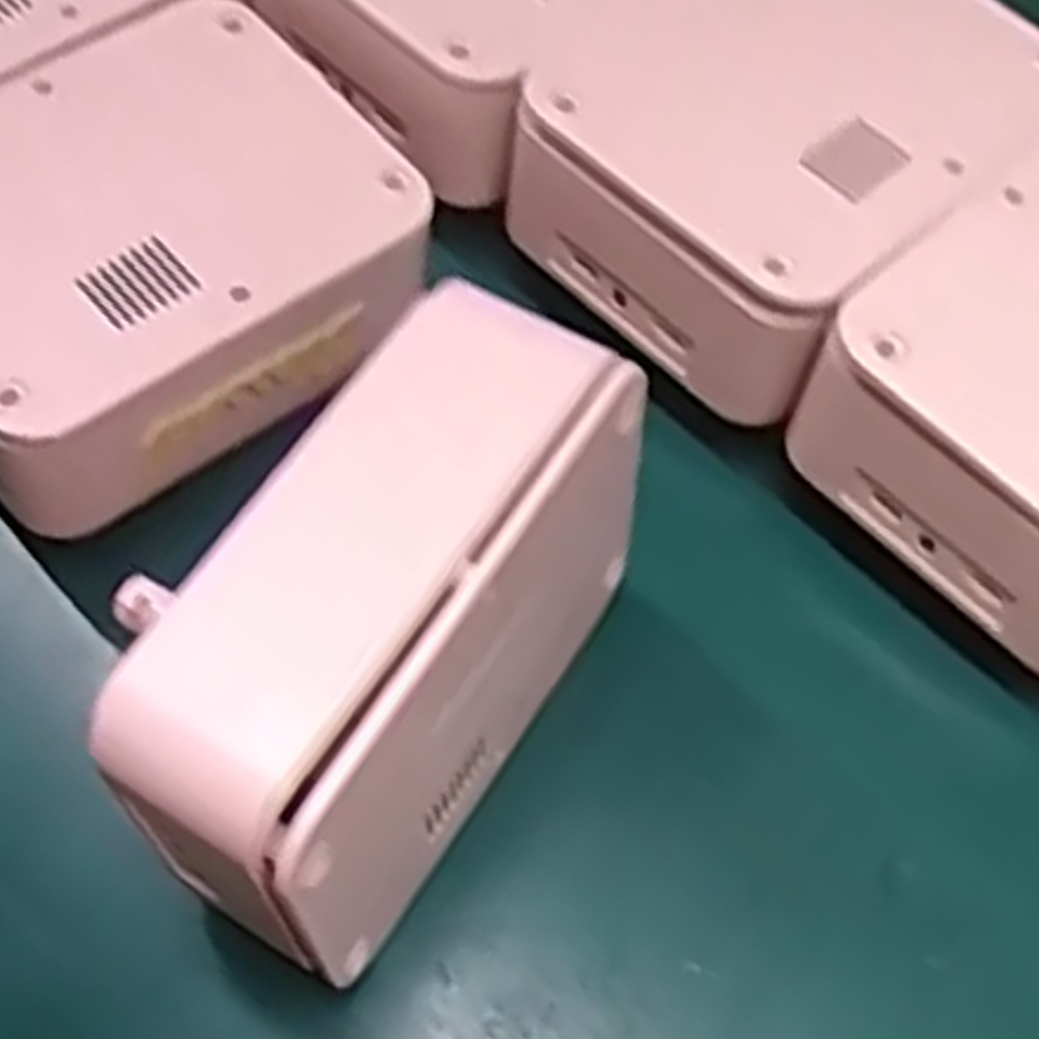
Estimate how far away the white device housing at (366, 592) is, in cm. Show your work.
Endpoints: (555, 322), (182, 879)
True span ≈ 14.3 cm
Span in the image = √((555 - 182)² + (879 - 322)²) = 670 px
Focal length ≈ 1530 px
Distance from the camera = focal length × true span / span in the image = 1530 × 14.3 / 670 = 32.7 cm
